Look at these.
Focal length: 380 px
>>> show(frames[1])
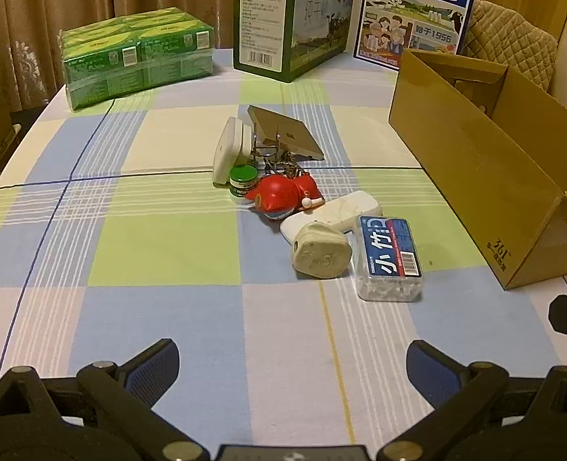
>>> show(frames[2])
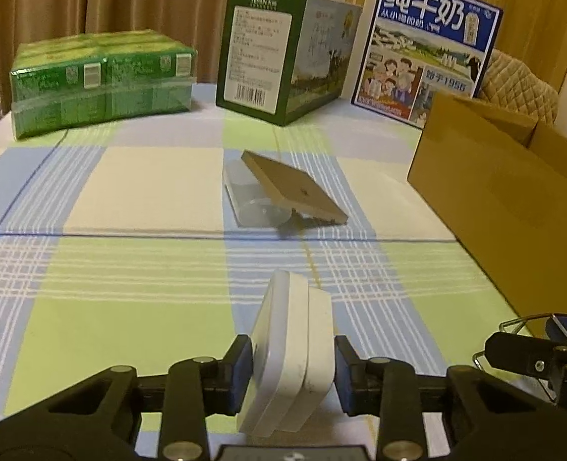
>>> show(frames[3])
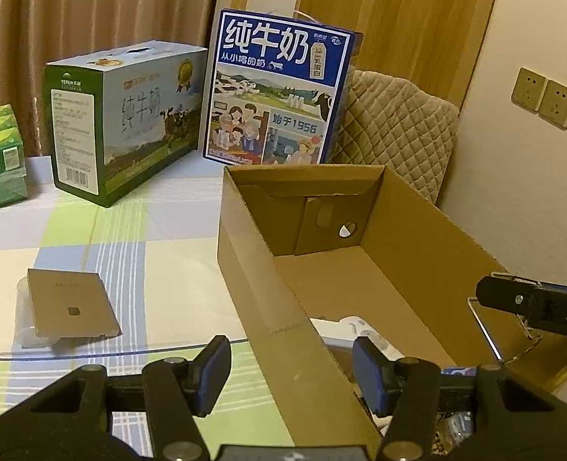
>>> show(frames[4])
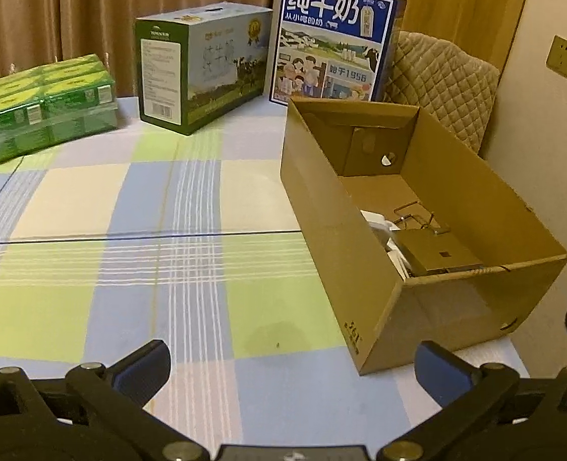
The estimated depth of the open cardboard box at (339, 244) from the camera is 35 cm.
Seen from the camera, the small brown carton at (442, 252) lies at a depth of 42 cm.
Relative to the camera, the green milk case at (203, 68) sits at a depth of 59 cm.
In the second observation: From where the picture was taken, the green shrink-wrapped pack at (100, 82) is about 43 cm away.
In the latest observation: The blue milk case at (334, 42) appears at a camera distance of 65 cm.
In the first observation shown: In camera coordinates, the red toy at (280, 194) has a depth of 37 cm.
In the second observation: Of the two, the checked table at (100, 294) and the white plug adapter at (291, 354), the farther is the checked table.
